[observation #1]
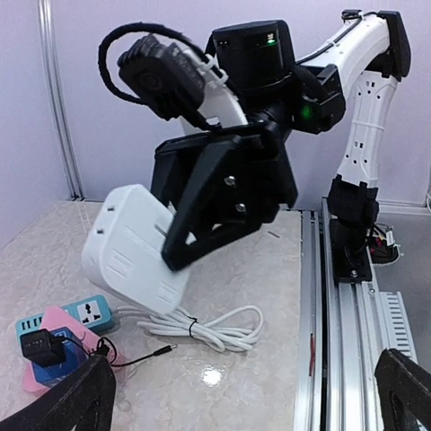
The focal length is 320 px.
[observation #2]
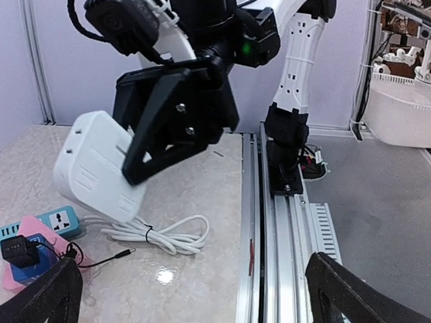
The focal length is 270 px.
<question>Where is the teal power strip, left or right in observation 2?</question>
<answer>Left.</answer>
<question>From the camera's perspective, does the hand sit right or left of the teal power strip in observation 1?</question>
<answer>Right.</answer>
